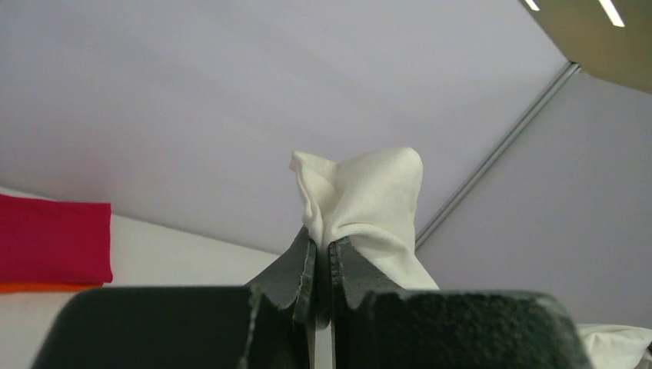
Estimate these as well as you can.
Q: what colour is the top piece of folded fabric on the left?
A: it's a deep pinkish red.
Q: What's the camera depth reading for pixel (113, 137) in centimetres?
A: 69.3
Q: Would you say the point seen at (38, 288) sits under 84 cm away from the camera? True or false?
A: true
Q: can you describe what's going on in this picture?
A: a dark two-fingered gripper is pinching a bunched-up piece of fabric over a pale surface. there's some folded fabric off to the left and a bit more fabric at the lower right. behind it all are plain pale panels with a metal strip running between them.
Q: is pixel (122, 28) further away than 90 cm from cam
True or false?
A: false
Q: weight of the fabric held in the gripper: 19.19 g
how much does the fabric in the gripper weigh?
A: it weighs 19.19 g.
